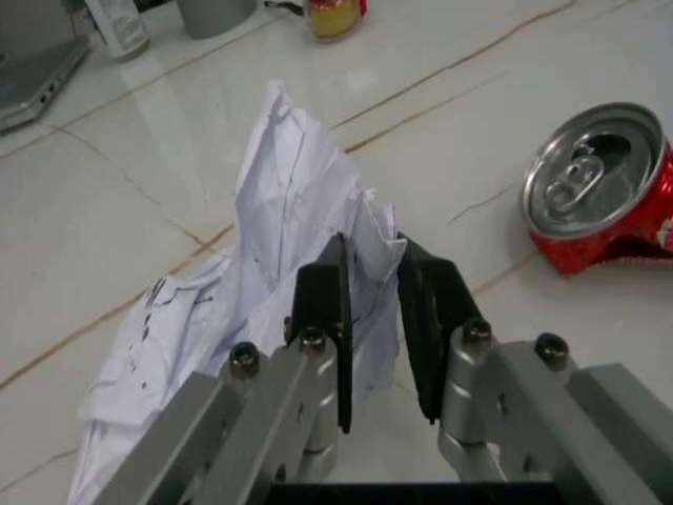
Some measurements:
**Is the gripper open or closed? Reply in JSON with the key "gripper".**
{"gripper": "open"}

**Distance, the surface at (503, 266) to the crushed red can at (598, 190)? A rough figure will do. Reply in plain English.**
approx 5 cm

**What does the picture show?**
A two-fingered gripper is at a crumpled piece of white paper on a pale, veined surface, with a dented red can to the right and a few other items in the background.

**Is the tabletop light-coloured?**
Yes, it's whitish.

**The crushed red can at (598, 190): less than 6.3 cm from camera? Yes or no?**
No.

